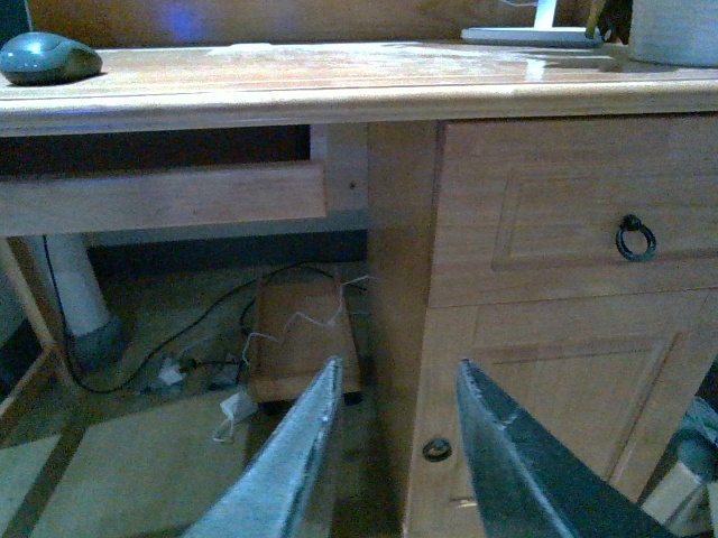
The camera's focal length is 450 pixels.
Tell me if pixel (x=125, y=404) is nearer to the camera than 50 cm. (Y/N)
N
